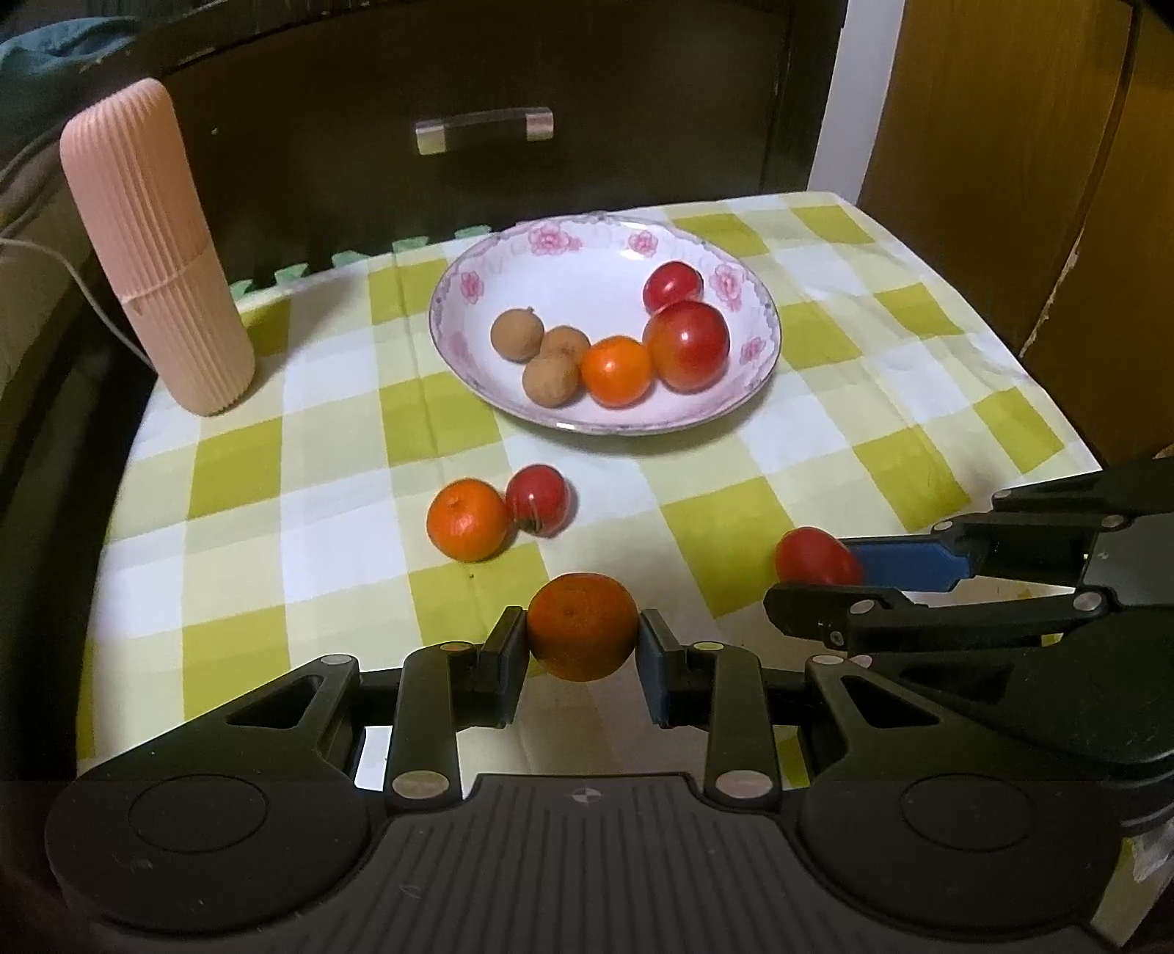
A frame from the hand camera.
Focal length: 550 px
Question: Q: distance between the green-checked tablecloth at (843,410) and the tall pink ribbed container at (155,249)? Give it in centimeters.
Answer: Roughly 35.5 cm.

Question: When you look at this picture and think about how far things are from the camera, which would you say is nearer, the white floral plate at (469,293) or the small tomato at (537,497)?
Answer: The small tomato.

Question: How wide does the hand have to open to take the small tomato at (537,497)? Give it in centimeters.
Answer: Roughly 2.6 cm.

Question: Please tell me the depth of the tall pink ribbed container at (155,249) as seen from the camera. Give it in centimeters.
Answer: Roughly 17.0 cm.

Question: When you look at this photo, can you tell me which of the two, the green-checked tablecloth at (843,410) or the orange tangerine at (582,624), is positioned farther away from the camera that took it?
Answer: The green-checked tablecloth.

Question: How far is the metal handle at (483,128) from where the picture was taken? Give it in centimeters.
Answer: Roughly 28.9 cm.

